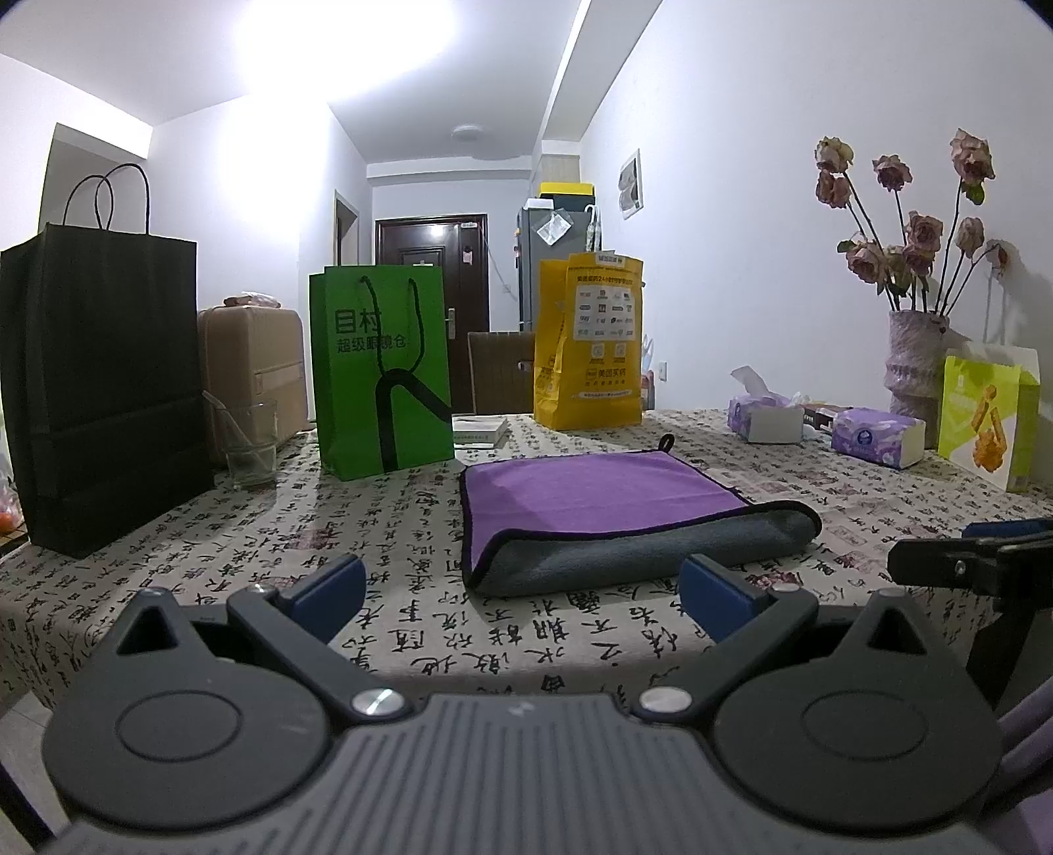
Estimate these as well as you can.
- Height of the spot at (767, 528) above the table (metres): 0.024
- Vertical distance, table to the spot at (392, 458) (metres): 0.016
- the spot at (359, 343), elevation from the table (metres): 0.168
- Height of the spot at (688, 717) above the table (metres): 0.131
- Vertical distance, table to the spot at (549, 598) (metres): 0.000
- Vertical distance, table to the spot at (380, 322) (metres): 0.192
